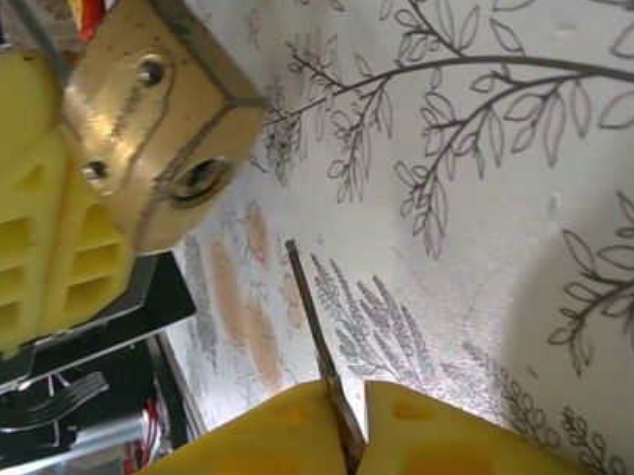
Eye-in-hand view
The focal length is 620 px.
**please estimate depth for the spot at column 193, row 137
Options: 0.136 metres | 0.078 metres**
0.078 metres

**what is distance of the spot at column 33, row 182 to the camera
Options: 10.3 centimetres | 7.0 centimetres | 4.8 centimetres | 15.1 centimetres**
10.3 centimetres

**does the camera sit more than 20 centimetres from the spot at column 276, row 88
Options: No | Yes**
No

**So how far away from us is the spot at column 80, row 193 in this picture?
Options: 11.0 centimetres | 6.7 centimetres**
11.0 centimetres

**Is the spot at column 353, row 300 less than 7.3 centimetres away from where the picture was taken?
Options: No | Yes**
No

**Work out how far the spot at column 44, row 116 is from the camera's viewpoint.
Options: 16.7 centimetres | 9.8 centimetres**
9.8 centimetres

